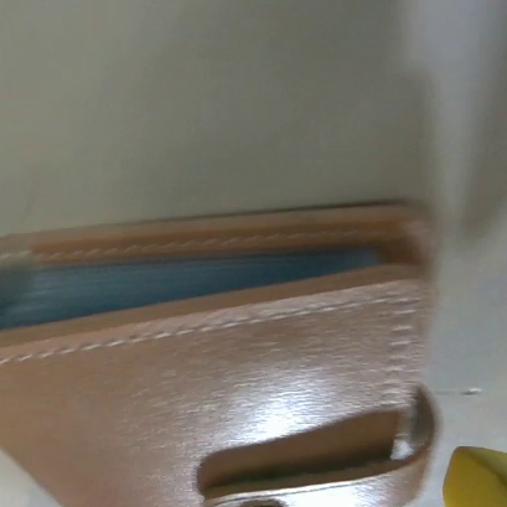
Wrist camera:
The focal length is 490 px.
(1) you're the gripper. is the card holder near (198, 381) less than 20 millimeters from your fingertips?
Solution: no
